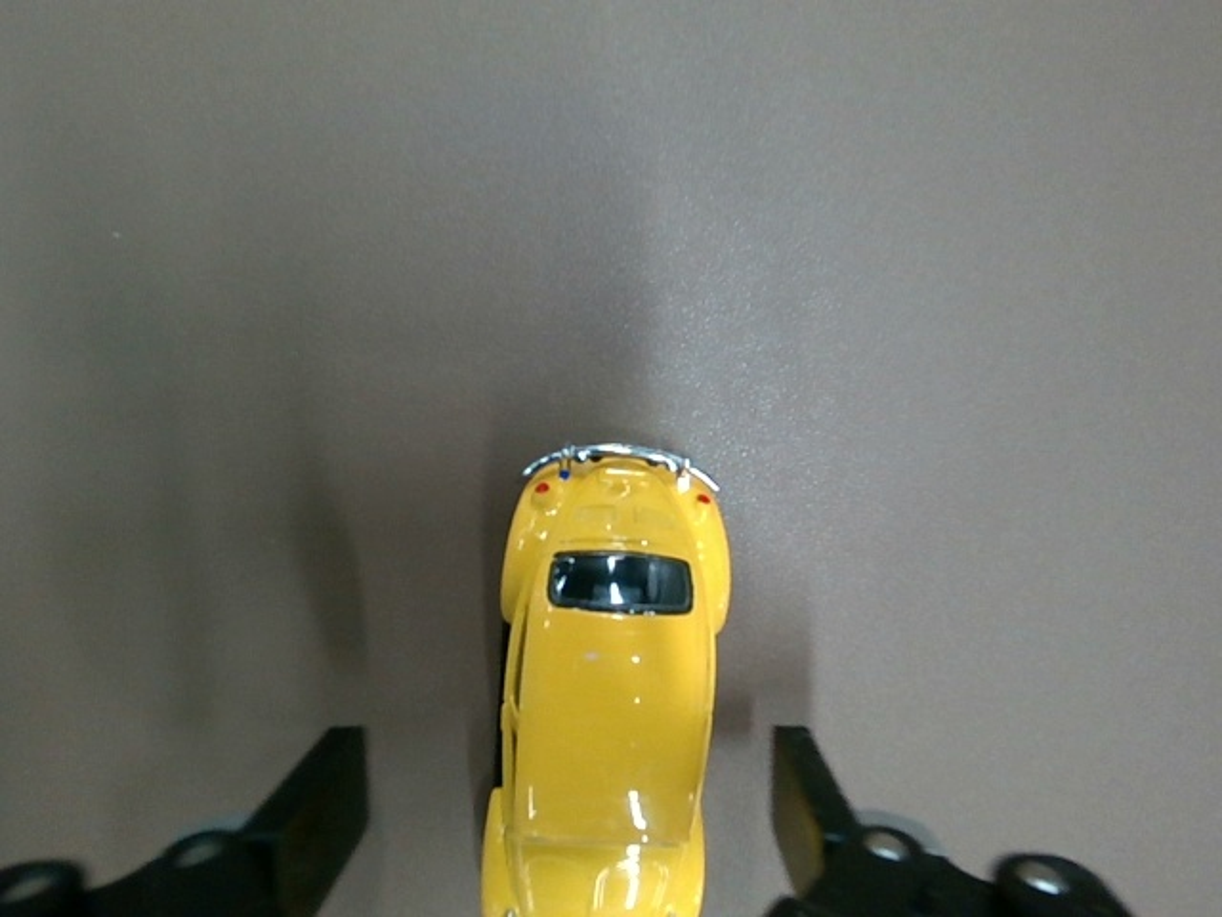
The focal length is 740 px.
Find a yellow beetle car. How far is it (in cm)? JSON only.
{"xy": [617, 553], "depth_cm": 13.0}
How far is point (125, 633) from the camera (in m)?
0.156
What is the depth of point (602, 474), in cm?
14.2
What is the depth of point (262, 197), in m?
0.149
